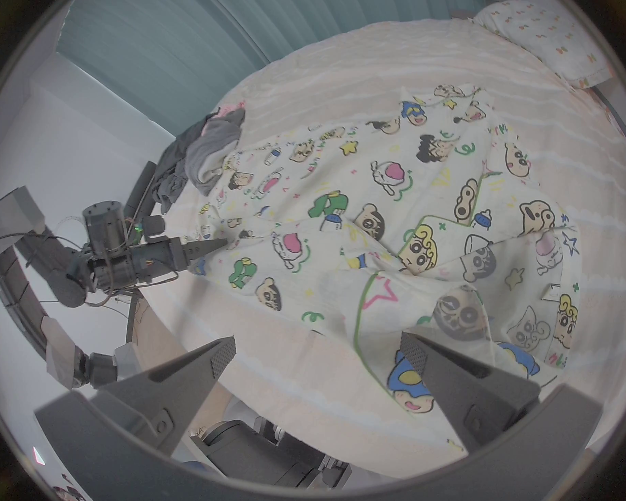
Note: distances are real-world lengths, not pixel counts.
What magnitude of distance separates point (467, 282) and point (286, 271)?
17.8 centimetres

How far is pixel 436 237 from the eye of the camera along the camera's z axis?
139mm

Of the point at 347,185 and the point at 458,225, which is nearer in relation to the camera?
the point at 458,225

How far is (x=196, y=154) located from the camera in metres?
0.374

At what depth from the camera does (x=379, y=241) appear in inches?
6.63

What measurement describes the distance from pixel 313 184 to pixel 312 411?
266mm

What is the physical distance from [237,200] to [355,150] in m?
0.225

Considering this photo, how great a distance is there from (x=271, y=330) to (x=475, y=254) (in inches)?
8.95

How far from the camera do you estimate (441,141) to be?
0.161 metres

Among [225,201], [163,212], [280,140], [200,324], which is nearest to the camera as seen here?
[200,324]

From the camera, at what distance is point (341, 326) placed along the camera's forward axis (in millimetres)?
149

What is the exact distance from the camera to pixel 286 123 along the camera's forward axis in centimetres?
33.7

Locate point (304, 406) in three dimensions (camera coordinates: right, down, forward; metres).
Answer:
(-0.009, 0.166, 0.151)

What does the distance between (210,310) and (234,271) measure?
93mm

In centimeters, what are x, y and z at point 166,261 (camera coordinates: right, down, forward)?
(-22.1, 1.6, 21.8)

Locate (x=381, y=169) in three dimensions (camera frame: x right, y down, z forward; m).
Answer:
(0.081, -0.096, 0.191)

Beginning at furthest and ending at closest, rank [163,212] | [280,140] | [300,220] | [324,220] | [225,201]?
[163,212] → [225,201] → [280,140] → [300,220] → [324,220]

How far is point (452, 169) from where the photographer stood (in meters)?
0.131

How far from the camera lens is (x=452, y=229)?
13.6 centimetres

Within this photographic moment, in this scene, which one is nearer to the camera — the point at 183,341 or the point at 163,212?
the point at 183,341

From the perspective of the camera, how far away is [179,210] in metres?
0.489

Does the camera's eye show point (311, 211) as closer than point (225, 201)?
Yes

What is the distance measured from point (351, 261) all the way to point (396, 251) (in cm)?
4.2
